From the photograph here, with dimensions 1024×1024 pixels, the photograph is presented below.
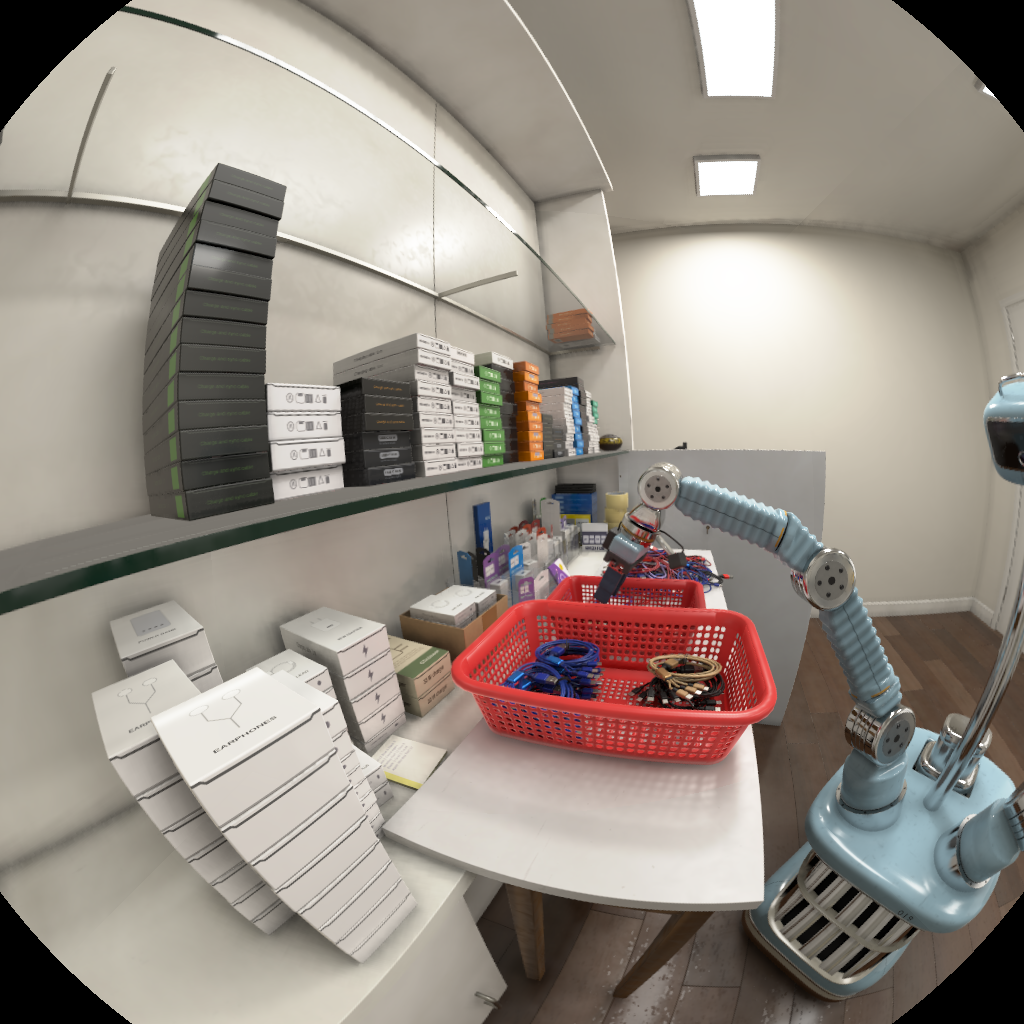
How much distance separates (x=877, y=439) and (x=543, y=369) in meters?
2.056

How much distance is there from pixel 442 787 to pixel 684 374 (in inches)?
89.95

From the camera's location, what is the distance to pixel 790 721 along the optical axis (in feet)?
3.614

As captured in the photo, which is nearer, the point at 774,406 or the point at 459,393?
the point at 459,393

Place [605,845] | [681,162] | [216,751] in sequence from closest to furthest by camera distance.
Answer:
[216,751]
[605,845]
[681,162]

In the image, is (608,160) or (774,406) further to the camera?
(774,406)

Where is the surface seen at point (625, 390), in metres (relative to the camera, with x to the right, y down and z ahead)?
(0.419, -0.449, 1.330)

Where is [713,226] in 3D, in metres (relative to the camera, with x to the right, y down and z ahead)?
(1.258, -1.782, 1.699)

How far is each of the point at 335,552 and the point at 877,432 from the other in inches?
105.42

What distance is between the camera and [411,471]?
419 millimetres

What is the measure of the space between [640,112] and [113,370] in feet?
6.115

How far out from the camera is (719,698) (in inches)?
17.07

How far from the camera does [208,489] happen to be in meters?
0.216

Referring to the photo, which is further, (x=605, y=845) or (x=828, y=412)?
(x=828, y=412)

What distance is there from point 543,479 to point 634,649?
90.3cm

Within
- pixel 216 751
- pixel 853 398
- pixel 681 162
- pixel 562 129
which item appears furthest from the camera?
pixel 853 398

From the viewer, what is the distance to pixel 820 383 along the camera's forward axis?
1.640 meters

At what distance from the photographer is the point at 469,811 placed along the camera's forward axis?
12.00 inches

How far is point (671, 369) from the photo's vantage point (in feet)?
6.689

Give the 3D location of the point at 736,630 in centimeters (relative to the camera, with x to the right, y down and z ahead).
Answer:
(32.1, 17.0, 46.8)

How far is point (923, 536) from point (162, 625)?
315.9 cm

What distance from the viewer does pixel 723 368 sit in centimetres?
189.9

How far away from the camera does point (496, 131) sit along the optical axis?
831 mm
